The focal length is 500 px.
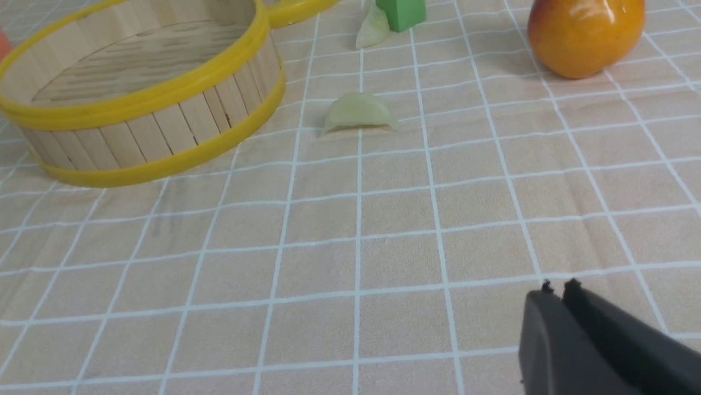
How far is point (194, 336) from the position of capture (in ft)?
0.895

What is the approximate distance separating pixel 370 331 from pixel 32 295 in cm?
22.0

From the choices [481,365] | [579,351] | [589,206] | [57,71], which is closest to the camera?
[579,351]

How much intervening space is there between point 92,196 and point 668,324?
15.13 inches

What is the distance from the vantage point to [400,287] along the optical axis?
0.900 feet

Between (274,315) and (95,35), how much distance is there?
37.6cm

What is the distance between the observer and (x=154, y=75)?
0.434m

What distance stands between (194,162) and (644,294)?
313mm

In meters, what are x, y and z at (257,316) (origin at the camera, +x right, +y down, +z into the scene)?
(-0.057, 0.061, 0.276)

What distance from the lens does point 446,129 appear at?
14.60 inches

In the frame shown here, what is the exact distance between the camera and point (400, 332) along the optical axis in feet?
0.833

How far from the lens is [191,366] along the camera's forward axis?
0.850 feet

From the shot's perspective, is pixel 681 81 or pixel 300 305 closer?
pixel 300 305

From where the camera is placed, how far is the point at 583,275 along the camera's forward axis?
262mm

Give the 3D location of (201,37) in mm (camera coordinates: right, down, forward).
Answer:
(-154, -164, 482)

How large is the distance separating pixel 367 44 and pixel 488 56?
0.122 m

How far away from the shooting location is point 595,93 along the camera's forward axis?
0.373m

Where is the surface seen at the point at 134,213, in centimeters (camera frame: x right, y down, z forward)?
(-16.2, 0.4, 35.8)

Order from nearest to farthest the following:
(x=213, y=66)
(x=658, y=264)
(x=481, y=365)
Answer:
(x=481, y=365) → (x=658, y=264) → (x=213, y=66)

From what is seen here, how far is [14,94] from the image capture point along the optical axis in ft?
1.332

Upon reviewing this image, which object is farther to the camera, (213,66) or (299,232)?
(213,66)

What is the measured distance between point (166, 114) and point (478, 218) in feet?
0.748

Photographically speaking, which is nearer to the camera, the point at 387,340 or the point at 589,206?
the point at 387,340
